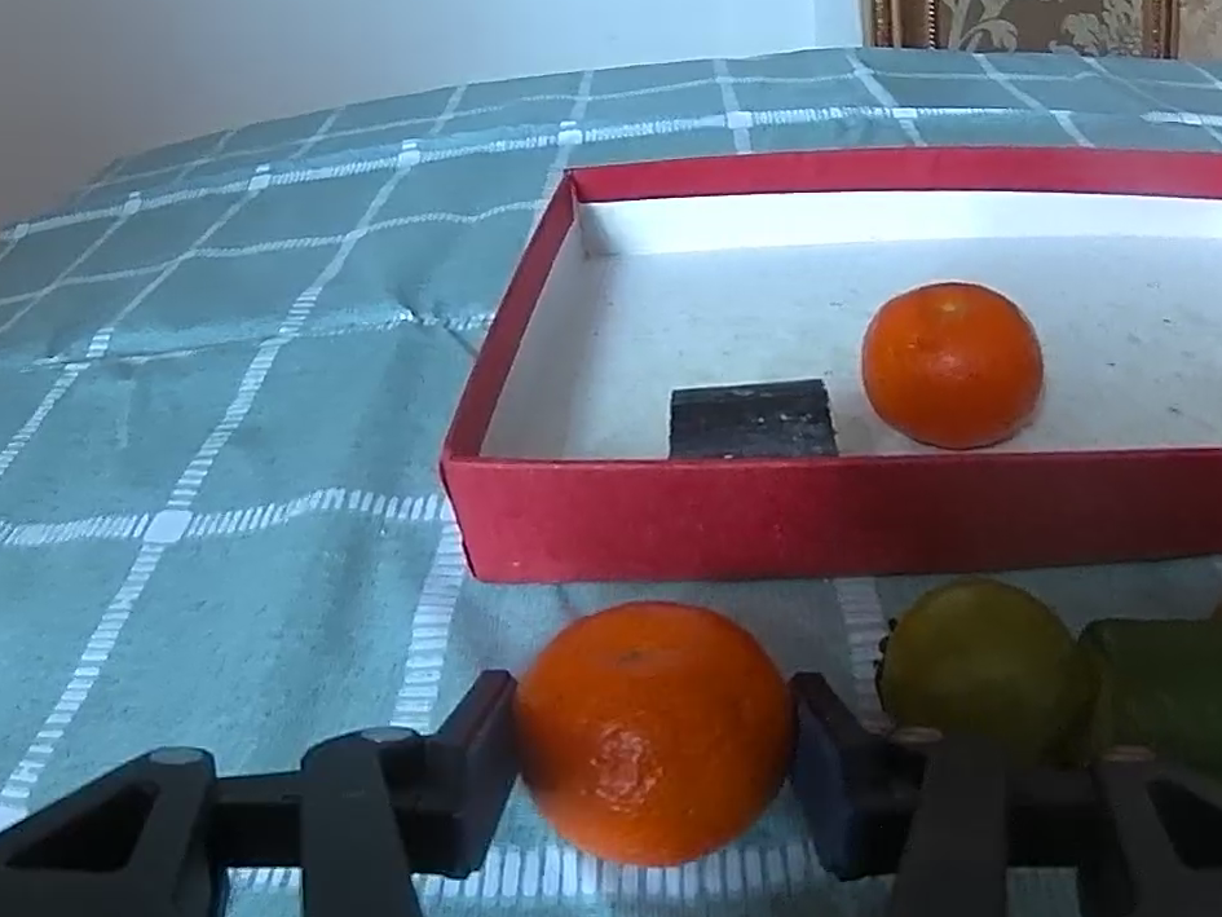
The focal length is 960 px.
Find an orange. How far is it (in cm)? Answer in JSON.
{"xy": [656, 710], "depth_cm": 12.6}
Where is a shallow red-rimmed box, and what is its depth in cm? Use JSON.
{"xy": [1159, 272], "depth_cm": 31.0}
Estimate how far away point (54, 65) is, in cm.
72.4
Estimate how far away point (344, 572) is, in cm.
22.0
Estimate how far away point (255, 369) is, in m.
0.313
